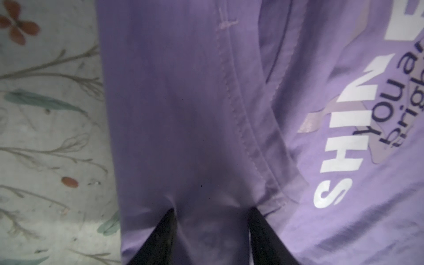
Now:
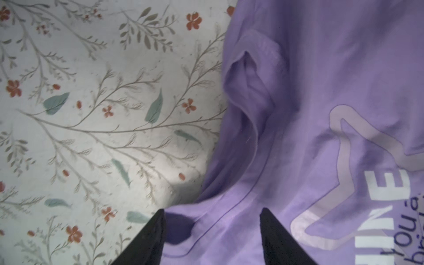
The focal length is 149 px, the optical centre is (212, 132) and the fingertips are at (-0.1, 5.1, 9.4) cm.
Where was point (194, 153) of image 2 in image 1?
[78, 134]
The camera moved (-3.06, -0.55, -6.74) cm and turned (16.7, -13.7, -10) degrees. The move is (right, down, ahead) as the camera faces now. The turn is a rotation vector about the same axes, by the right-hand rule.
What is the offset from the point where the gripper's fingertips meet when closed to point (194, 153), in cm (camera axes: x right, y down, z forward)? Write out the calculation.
Same point in image 1: (78, 134)
Lens distortion: small
Corrected for the turn = (78, 134) rotated by (-16.7, 13.7, 10) degrees = (128, 157)
Shift in x = 128 - 194 = -66 px
Pixels from centre = 128 - 212 = -84 px
Depth = (focal length × move right - pixels from centre × move ahead) / shift = (149 × (-3.06) - (-84) × (-6.74)) / (-66) = (-455.94 - 566.16) / (-66) = -1022.1 / (-66) = 15.5 cm
Right of the camera ≈ -1.9 cm
Down from the camera ≈ 2.0 cm
Offset = (right, down, depth) - fingertips = (-1.9, 2.0, 15.5) - (-0.1, 5.1, 9.4) = (-1.8, -3.1, 6.1) cm
If I closed now, would that point be between the fingertips? no
